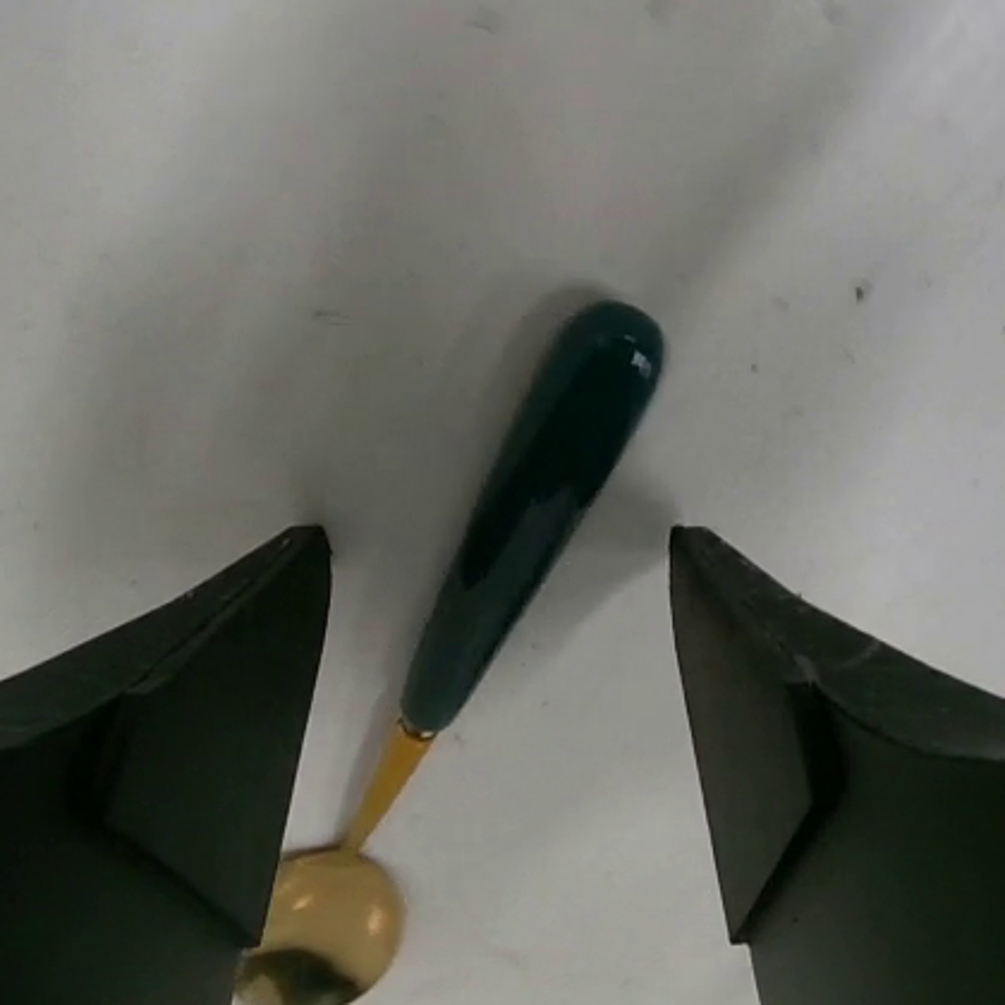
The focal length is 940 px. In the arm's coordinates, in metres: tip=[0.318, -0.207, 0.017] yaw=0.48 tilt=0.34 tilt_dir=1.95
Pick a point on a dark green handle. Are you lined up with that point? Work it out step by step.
Dark green handle: pixel (599, 376)
Going straight down, the gripper lands at: (491, 546)
Gap right in the picture: about 0.016 m
Gap up in the picture: about 0.032 m
Picture right, in the arm's axes = (cos(yaw), sin(yaw)) = (cos(0.48), sin(0.48)) = (0.887, 0.462)
Picture up, in the arm's axes = (-sin(yaw), cos(yaw)) = (-0.462, 0.887)
Move = gap right * picture right + gap up * picture up = 0.016 * (0.887, 0.462) + 0.032 * (-0.462, 0.887) = (-0.001, 0.036) m
Goal = tip + move = (0.318, -0.207) + (-0.001, 0.036) = (0.317, -0.171) m
Distance to move = sqrt((-0.001)^2 + 0.036^2) = 0.036 m
Lined up (within 0.02 m)? 0.036 >= 0.02, so no
